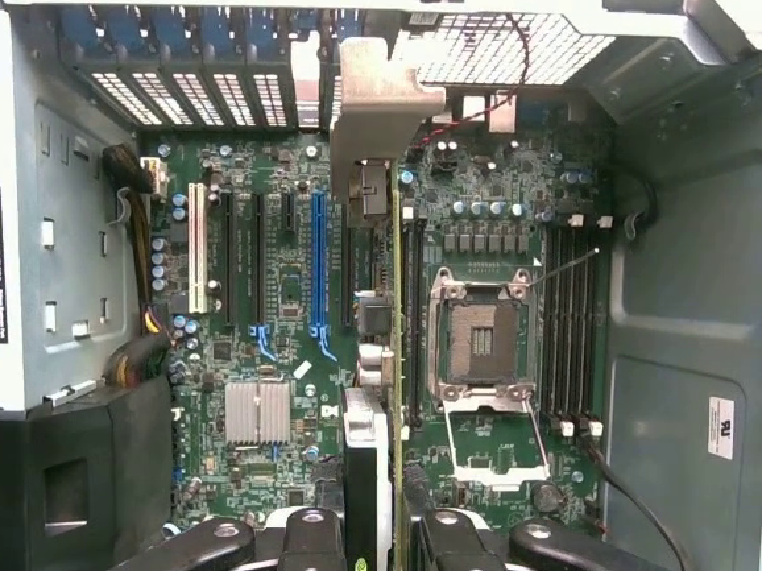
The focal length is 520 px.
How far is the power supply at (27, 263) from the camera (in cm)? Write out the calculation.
Physical size ~ 15.3 cm
Edges: (27, 50), (27, 409)
Apparent size = 409 - 50 = 359 px
Distance = focal length * physical size / apparent size = 520 * 15.3 / 359 = 22.2 cm
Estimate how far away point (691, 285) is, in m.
0.292
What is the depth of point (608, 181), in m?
0.364
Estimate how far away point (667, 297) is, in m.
0.313
